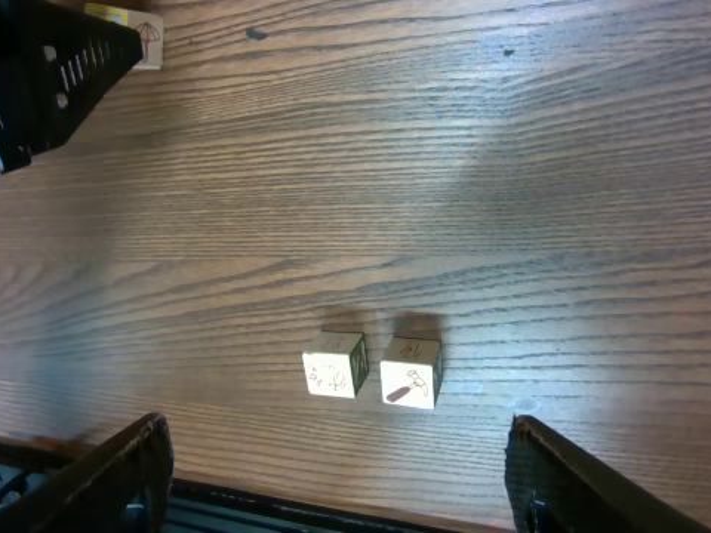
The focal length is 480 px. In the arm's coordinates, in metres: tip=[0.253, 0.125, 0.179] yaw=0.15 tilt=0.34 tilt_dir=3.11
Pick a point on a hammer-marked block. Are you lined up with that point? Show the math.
Hammer-marked block: pixel (411, 364)
Spot straight below the gripper: (453, 211)
Error right in the picture ≈ -0.012 m
Error up in the picture ≈ -0.082 m
Picture right, in the arm's axes = (cos(yaw), sin(yaw)) = (cos(0.15), sin(0.15)) = (0.989, 0.149)
Picture up, in the arm's axes = (-sin(yaw), cos(yaw)) = (-0.149, 0.989)
Move = error right × picture right + error up × picture up = -0.012 × (0.989, 0.149) + (-0.082) × (-0.149, 0.989) = (0.000, -0.083) m
Target = tip + move = (0.253, 0.125) + (0.000, -0.083) = (0.253, 0.042) m
Length of the move = √(0.000² + (-0.083)²) = 0.083 m
Lined up (within 0.02 m)? 0.083 ≥ 0.02, so no
